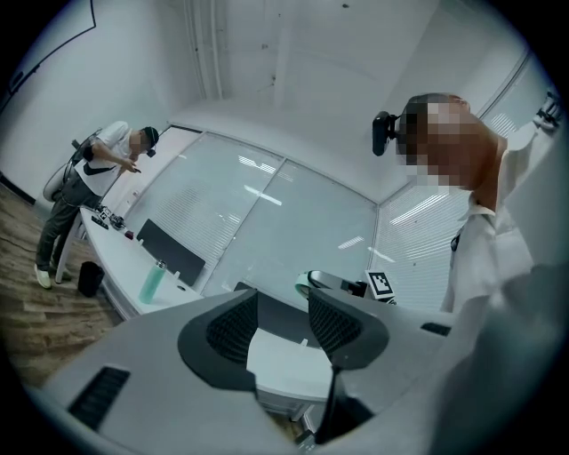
- If I drew a straight line from the surface at (378,193) to the surface at (305,174), how long would it be, in metres?
= 1.01
- Which object, the surface at (171,285) or the surface at (372,173), has more distance to the camera?
= surface at (372,173)
- For this photo, is the surface at (378,193) or the surface at (348,259) closer to the camera?
= surface at (348,259)
- Which lies at the greater depth: the surface at (284,138) or the surface at (160,202)?
= surface at (284,138)
- What's the camera depth reading for the surface at (305,174), in metres?
= 1.47
